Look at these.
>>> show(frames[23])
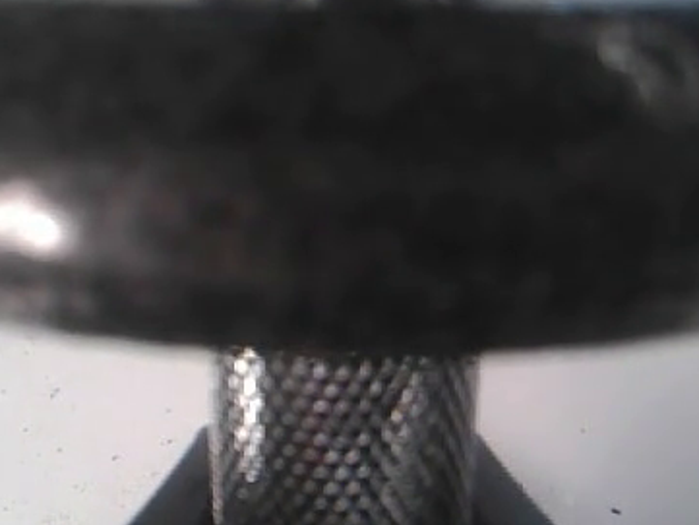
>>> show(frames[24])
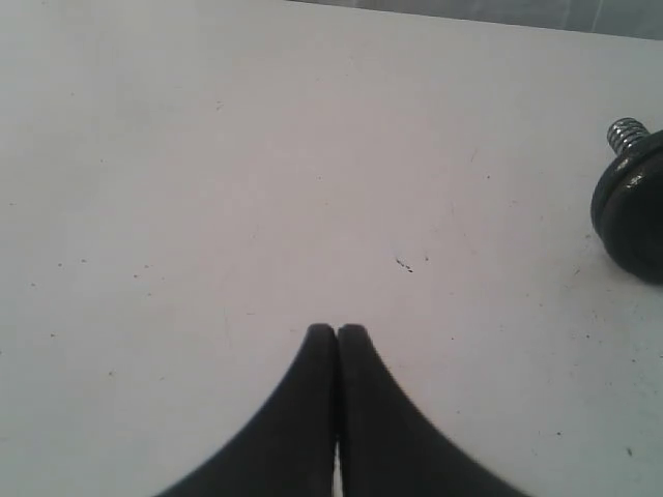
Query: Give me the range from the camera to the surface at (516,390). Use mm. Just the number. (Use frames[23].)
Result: 232
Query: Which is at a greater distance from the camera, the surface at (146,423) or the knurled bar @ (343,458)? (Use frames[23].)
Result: surface at (146,423)
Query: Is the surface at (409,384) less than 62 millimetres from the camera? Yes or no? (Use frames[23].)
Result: no
